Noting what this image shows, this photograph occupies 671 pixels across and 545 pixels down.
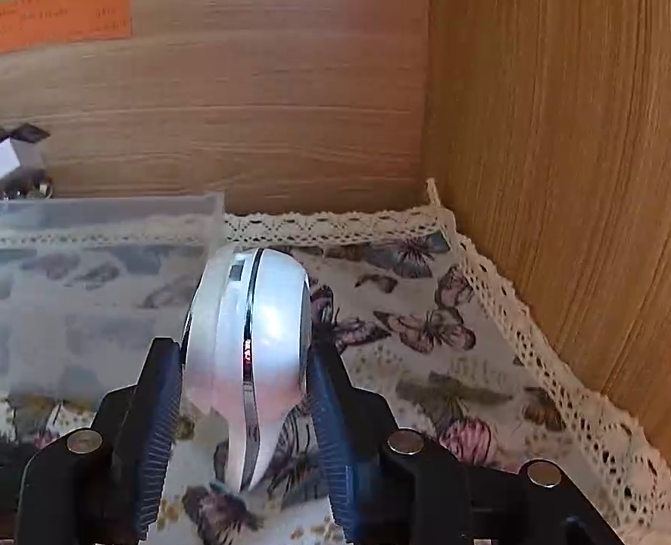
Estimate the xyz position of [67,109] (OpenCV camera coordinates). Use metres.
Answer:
(-0.283, -0.176, 0.420)

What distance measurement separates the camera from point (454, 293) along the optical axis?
0.387m

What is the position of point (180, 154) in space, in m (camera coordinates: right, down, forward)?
(-0.164, -0.126, 0.471)

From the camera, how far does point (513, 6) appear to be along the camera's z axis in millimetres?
286

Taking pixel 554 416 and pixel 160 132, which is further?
pixel 160 132

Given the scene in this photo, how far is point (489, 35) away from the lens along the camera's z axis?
330 mm

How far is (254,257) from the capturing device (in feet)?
0.420

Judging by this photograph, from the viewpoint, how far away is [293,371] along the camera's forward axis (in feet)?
0.390

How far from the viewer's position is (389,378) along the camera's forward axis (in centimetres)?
29.5

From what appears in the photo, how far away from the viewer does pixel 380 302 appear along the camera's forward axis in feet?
1.195

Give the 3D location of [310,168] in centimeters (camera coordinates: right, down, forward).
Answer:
(-2.6, -11.4, 50.5)

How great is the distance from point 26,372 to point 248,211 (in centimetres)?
32.8

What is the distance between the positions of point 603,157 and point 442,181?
23.5cm

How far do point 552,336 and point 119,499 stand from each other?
28.6 centimetres

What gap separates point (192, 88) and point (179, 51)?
42 millimetres

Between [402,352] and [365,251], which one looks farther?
[365,251]

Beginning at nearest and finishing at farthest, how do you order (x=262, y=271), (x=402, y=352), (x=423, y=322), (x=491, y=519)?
(x=491, y=519), (x=262, y=271), (x=402, y=352), (x=423, y=322)

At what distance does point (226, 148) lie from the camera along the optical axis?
47.8 cm

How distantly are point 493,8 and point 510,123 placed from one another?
0.314 feet

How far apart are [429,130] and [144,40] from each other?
1.027ft

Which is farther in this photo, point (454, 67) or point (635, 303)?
point (454, 67)

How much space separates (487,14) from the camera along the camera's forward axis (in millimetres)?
326

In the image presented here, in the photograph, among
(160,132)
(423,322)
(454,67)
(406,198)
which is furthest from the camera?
(406,198)
